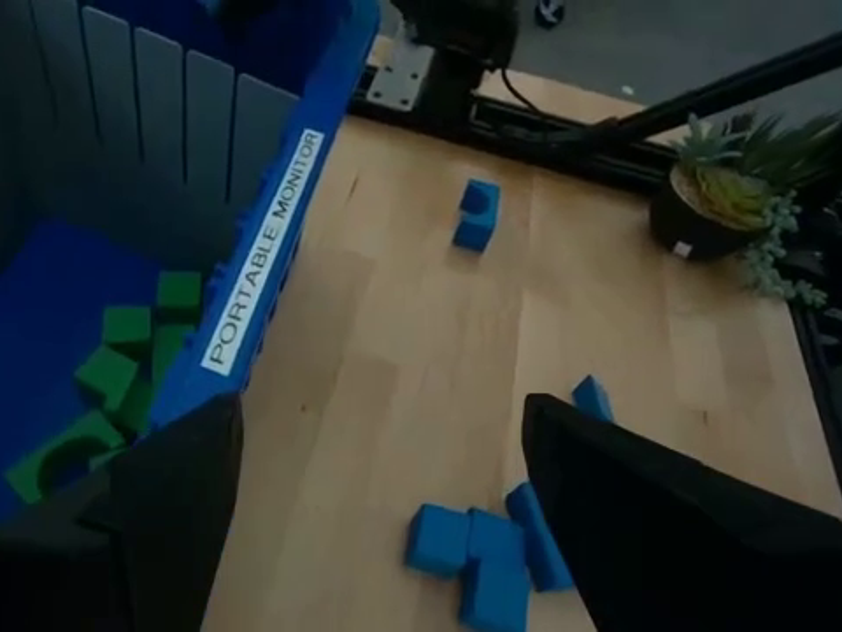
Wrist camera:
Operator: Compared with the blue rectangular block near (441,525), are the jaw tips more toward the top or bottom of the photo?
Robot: The jaw tips are closer to the top edge than the blue rectangular block near (441,525).
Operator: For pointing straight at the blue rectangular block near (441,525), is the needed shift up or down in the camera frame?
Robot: Move the hand down.
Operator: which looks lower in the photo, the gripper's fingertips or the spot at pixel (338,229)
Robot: The gripper's fingertips are lower in the photo.
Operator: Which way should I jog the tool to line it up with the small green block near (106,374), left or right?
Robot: Left!
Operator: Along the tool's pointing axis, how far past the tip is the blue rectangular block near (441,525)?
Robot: I'd say 17.6 cm.
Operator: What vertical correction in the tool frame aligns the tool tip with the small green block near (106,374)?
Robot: The up/down offset of the small green block near (106,374) from the tool axis, in the end effector's frame, is 9.8 cm down.
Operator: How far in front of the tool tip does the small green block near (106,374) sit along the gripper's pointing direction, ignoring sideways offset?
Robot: The small green block near (106,374) is 22.7 cm ahead.
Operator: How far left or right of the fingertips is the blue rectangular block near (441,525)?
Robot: For the blue rectangular block near (441,525): 5.0 cm right.
